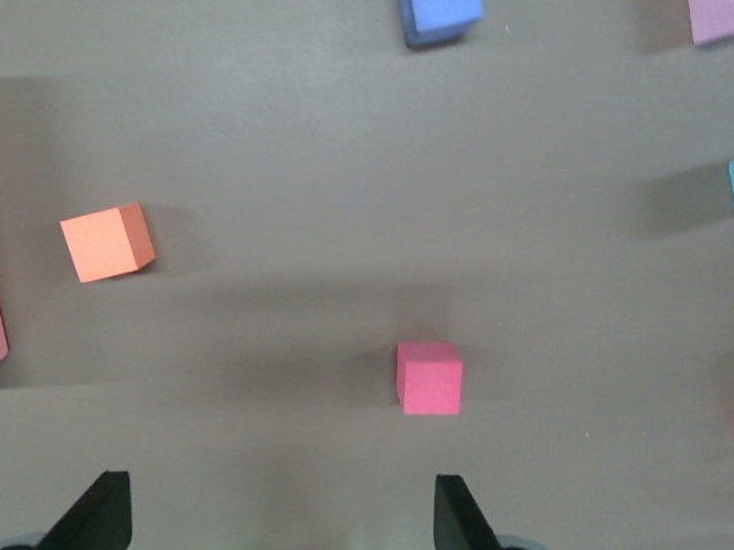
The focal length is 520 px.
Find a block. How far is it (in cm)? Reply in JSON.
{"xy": [109, 244], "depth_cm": 49.6}
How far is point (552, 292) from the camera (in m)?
0.570
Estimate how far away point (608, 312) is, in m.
0.576
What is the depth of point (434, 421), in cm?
61.1
